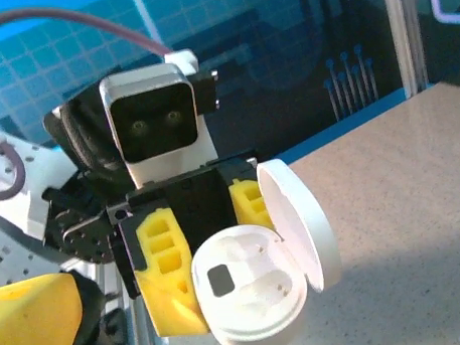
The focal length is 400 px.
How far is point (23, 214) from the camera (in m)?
0.316
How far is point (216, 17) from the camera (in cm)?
72.4
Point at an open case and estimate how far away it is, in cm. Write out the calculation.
Pixel: (246, 290)
Edge pixels: (212, 333), (315, 199)
Size in pixels = sqrt((315 - 212)^2 + (333 - 199)^2) = 169 px
True size: about 6.0 cm
Depth = focal length * true size / size in pixels = 400 * 6.0 / 169 = 14.2 cm
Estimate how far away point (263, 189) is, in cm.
17.1
